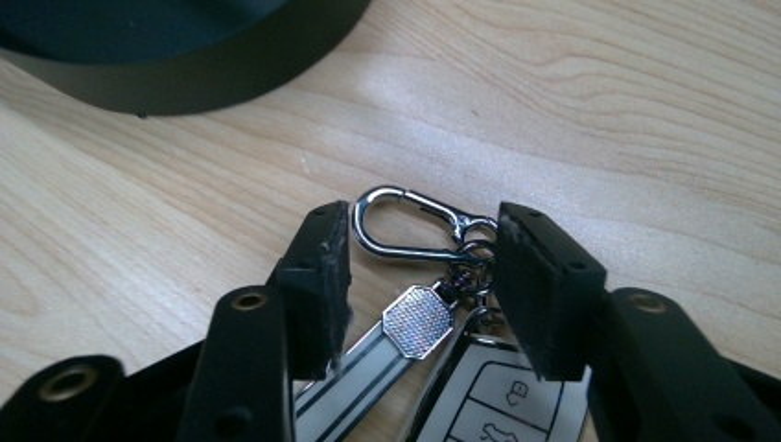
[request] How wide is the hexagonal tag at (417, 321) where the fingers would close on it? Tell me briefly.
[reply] The hexagonal tag at (417, 321): about 17mm.
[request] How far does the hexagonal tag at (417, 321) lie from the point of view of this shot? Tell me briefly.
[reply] Around 108mm.
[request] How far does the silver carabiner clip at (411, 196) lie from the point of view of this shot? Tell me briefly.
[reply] Somewhere near 123mm.
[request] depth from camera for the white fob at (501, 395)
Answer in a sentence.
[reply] I'd say 101mm.
